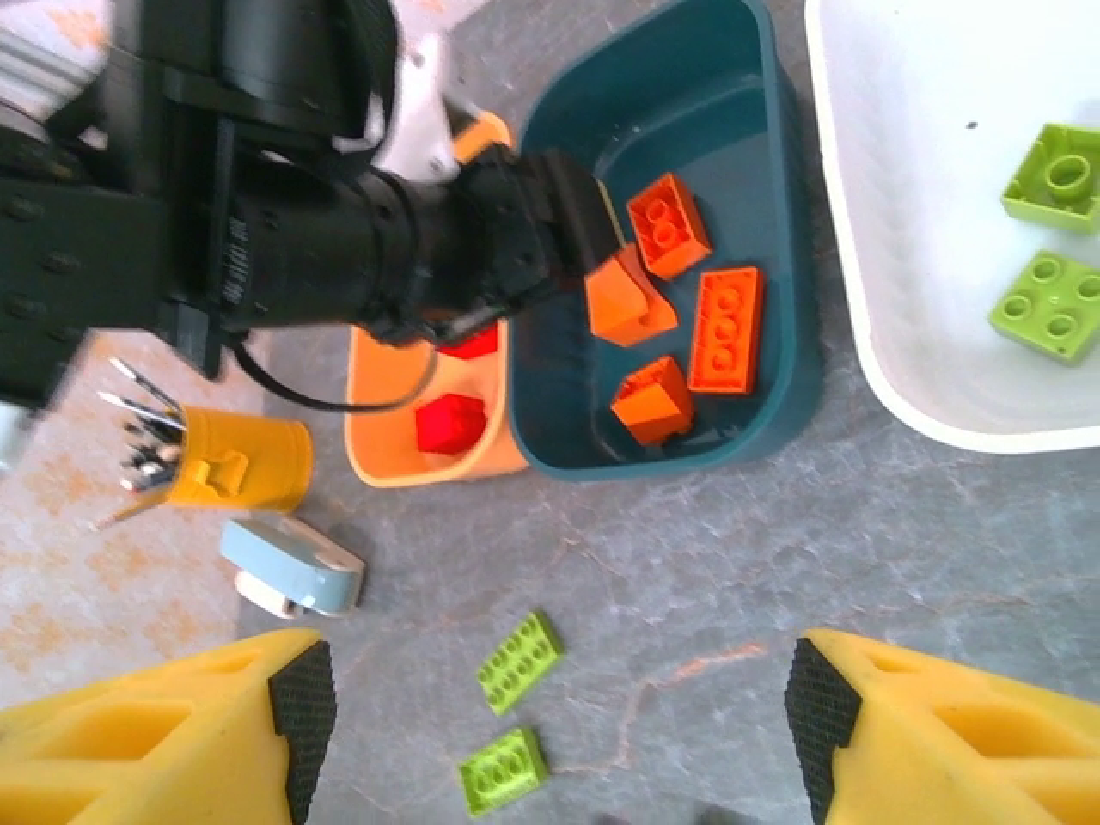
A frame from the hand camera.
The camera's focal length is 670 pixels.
Depth estimate for the orange brick @ x=731, y=293, please. Answer in meters.

0.35

What is the real-world size of the orange brick @ x=731, y=293 at its longest (meters)?

0.06

Which is further into the scene, the green lego @ x=1049, y=310 or the small green brick @ x=506, y=769?

small green brick

